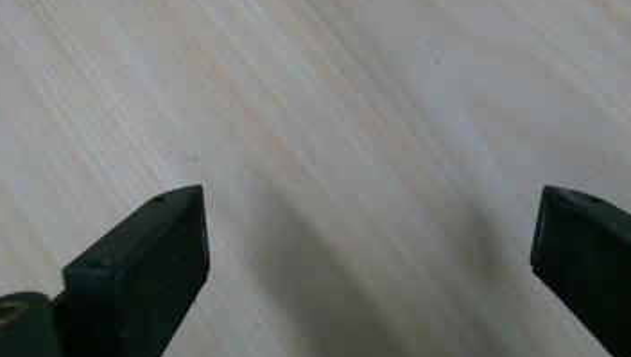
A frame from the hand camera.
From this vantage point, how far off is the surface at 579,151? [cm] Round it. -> I'd estimate 11 centimeters.
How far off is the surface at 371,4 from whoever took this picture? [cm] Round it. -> I'd say 12 centimeters.
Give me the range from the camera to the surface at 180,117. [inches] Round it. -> Somewhere near 5 inches.
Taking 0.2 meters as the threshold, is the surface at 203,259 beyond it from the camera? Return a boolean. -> False
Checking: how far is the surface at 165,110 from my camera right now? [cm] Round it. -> Looks like 13 centimeters.
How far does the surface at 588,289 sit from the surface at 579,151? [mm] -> About 56 millimeters apart.
